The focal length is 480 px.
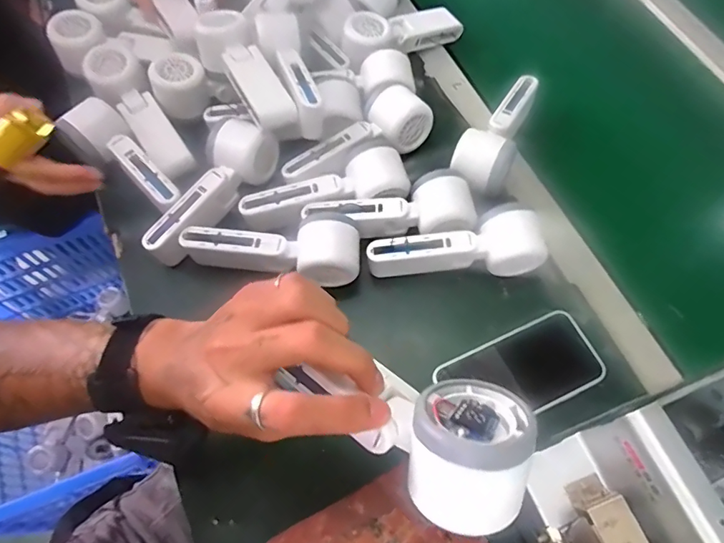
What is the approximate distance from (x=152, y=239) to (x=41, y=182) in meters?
0.12

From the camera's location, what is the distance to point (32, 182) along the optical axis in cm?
46.6

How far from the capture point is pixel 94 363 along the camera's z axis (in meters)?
0.32

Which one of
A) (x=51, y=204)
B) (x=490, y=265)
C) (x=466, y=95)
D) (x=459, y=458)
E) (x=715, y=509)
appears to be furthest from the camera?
(x=51, y=204)

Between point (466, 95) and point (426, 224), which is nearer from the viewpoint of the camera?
point (426, 224)

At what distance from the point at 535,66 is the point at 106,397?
0.92 m

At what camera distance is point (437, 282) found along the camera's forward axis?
19.40 inches

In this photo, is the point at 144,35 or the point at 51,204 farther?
the point at 51,204

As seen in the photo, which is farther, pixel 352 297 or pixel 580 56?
pixel 580 56

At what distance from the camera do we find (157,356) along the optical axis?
1.030ft

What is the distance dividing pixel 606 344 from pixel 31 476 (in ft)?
3.29

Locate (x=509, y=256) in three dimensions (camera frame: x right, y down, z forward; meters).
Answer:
(0.136, -0.013, 0.442)

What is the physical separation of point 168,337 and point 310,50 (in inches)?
14.64

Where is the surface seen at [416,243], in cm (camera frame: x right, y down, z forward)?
(5.2, -2.6, 45.4)

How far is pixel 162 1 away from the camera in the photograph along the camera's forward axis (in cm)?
59.9

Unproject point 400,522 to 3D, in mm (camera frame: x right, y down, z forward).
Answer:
(29, 187, 349)

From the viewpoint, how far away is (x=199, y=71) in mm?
536

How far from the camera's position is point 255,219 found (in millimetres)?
482

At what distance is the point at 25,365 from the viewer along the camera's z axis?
0.33 metres

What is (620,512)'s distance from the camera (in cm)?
29.0

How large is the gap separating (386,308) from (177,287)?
216 mm

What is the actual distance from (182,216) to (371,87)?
24.7 cm

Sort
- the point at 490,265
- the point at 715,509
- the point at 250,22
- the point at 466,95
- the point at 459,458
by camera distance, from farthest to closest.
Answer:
the point at 466,95, the point at 250,22, the point at 490,265, the point at 715,509, the point at 459,458
